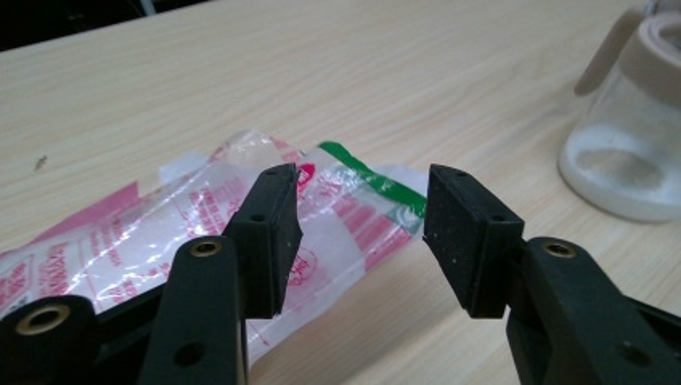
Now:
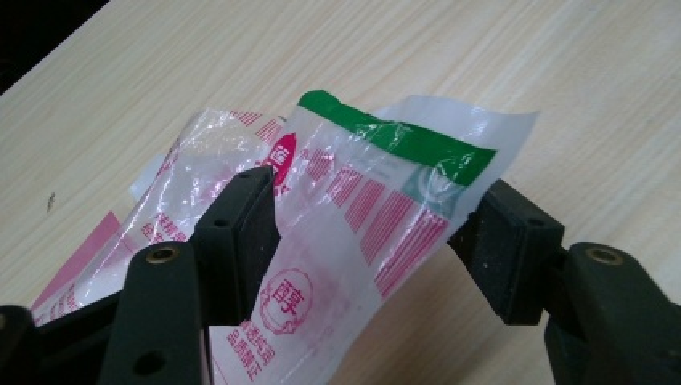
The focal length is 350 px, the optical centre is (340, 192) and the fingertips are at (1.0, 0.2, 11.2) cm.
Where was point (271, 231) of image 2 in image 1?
[295, 229]
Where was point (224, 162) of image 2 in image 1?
[257, 169]
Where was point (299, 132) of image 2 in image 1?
[318, 164]
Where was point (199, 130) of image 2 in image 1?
[246, 142]
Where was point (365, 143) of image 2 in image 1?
[364, 183]
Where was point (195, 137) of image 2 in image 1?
[242, 145]
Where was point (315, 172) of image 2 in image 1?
[325, 192]
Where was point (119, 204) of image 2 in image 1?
[122, 182]
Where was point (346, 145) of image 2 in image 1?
[350, 181]
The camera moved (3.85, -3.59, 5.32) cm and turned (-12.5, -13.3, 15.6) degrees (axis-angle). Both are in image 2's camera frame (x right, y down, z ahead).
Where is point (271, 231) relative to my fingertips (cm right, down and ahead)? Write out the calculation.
In image 1: (295, 229)
Lens distortion: small
Corrected for the turn = (295, 229) rotated by (12.5, 13.3, -15.6) degrees = (377, 153)
Shift in x = 377 - 271 = 106 px
Pixels from centre = 377 - 340 = 37 px
Depth = (focal length * move right - pixels from centre * move ahead) / shift = (350 * 3.85 - 37 * 5.32) / 106 = (1347.5 - 196.84) / 106 = 1150.66 / 106 = 10.9 cm
Right of the camera = (x - centre x) * depth / focal length = (271 - 340) * 10.9 / 350 = -2.1 cm
Down from the camera = (y - centre y) * depth / focal length = (231 - 192) * 10.9 / 350 = 1.2 cm
From the fingertips = (right, down, depth) - fingertips = (-2.1, 1.2, 10.9) - (1.0, 0.2, 11.2) = (-3.1, 1.0, -0.3) cm
Between the fingers? maybe
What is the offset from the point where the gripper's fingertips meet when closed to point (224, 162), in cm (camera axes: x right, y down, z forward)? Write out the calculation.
In image 1: (257, 169)
Lens distortion: small
Corrected for the turn = (257, 169) rotated by (12.5, 13.3, -15.6) degrees = (324, 105)
Shift in x = 324 - 224 = 100 px
Pixels from centre = 324 - 340 = -16 px
Depth = (focal length * move right - pixels from centre * move ahead) / shift = (350 * 3.85 - (-16) * 5.32) / 100 = (1347.5 - (-85.12)) / 100 = 1432.62 / 100 = 14.3 cm
Right of the camera = (x - centre x) * depth / focal length = (224 - 340) * 14.3 / 350 = -4.7 cm
Down from the camera = (y - centre y) * depth / focal length = (162 - 192) * 14.3 / 350 = -1.2 cm
From the fingertips = (right, down, depth) - fingertips = (-4.7, -1.2, 14.3) - (1.0, 0.2, 11.2) = (-5.7, -1.4, 3.1) cm
Between the fingers? no
